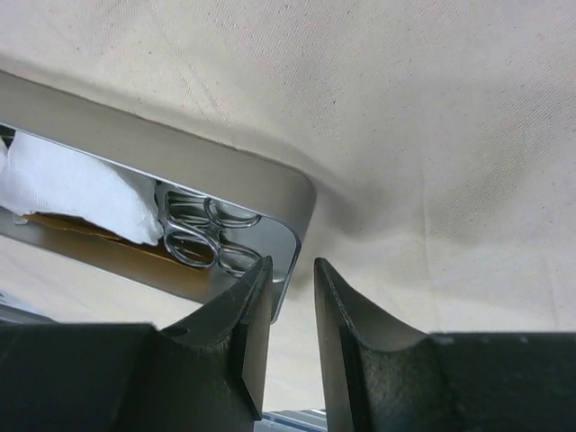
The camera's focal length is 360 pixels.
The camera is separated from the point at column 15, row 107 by 14 centimeters.
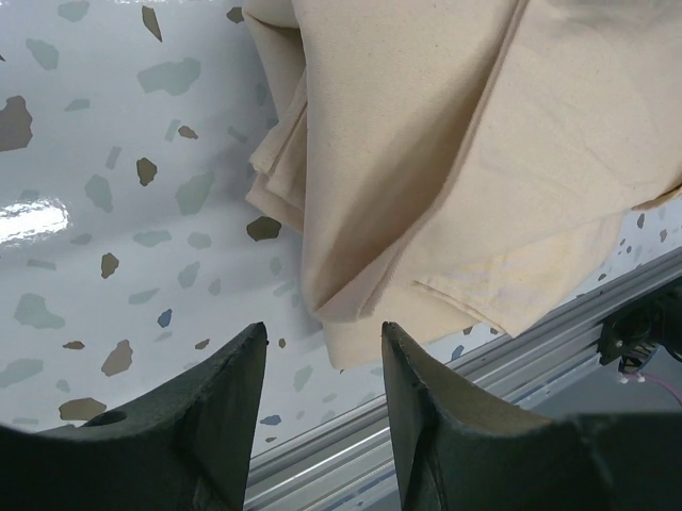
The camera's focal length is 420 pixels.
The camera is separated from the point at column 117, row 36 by 16 centimeters.
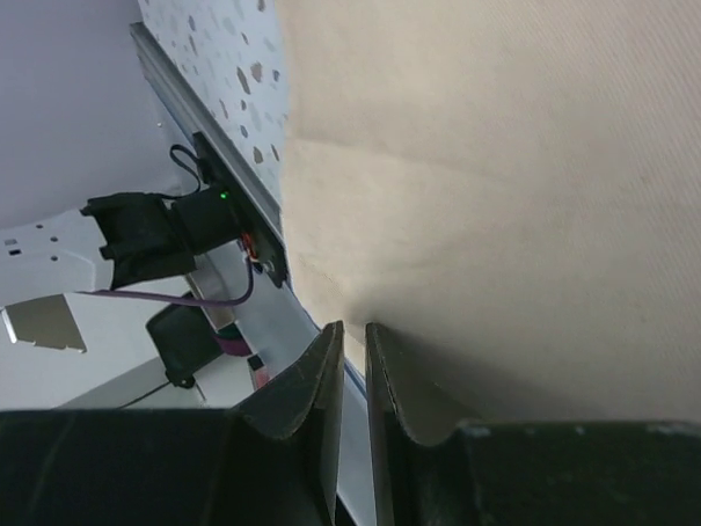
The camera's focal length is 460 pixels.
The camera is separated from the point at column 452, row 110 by 11 centimeters.
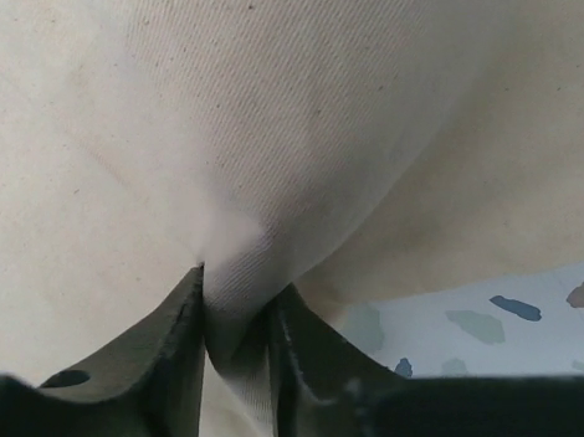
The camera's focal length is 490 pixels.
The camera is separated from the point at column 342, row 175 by 11 centimeters.
